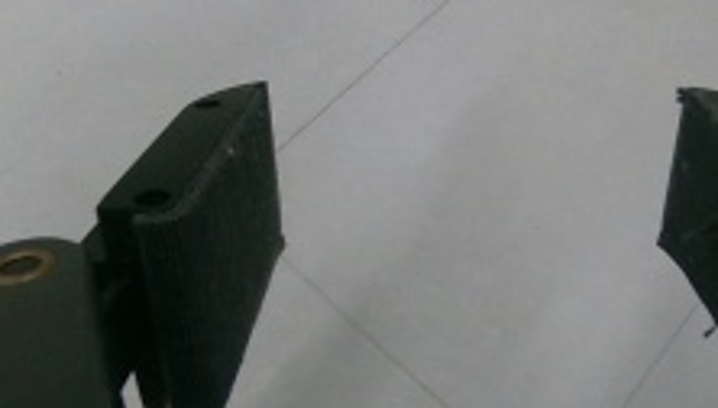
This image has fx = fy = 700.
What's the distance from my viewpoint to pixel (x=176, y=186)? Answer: Roughly 82 mm
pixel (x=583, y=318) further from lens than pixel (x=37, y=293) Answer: Yes
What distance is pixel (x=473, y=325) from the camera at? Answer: Roughly 146 mm
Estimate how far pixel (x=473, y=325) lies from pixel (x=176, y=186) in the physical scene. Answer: Roughly 83 mm
